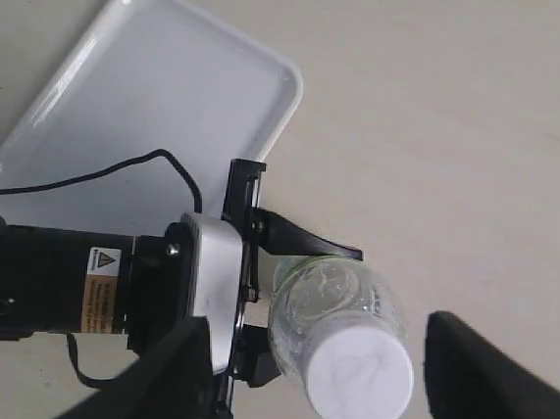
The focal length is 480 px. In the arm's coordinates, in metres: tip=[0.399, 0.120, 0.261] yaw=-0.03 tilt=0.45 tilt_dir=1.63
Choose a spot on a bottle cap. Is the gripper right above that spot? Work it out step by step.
Bottle cap: pixel (358, 374)
Spot straight below the gripper: (320, 319)
Offset right in the picture ≈ 0.014 m
Offset up in the picture ≈ -0.018 m
Picture right, in the arm's axes = (cos(yaw), sin(yaw)) = (cos(-0.03), sin(-0.03)) = (1.000, -0.030)
Picture up, in the arm's axes = (-sin(yaw), cos(yaw)) = (0.030, 1.000)
Move = offset right × picture right + offset up × picture up = 0.014 × (1.000, -0.030) + (-0.018) × (0.030, 1.000) = (0.013, -0.018) m
Goal = tip + move = (0.399, 0.120) + (0.013, -0.018) = (0.412, 0.102) m
Length of the move = √(0.013² + (-0.018)²) = 0.022 m
Lined up (within 0.02 m)? 0.022 ≥ 0.02, so no
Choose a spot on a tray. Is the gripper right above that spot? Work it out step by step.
Tray: pixel (158, 75)
Spot straight below the gripper: (320, 319)
Offset right in the picture ≈ -0.144 m
Offset up in the picture ≈ 0.178 m
Picture right, in the arm's axes = (cos(yaw), sin(yaw)) = (cos(-0.03), sin(-0.03)) = (1.000, -0.030)
Picture up, in the arm's axes = (-sin(yaw), cos(yaw)) = (0.030, 1.000)
Move = offset right × picture right + offset up × picture up = -0.144 × (1.000, -0.030) + 0.178 × (0.030, 1.000) = (-0.139, 0.182) m
Goal = tip + move = (0.399, 0.120) + (-0.139, 0.182) = (0.260, 0.302) m
Length of the move = √((-0.139)² + 0.182²) = 0.229 m
Lined up (within 0.02 m)? 0.229 ≥ 0.02, so no
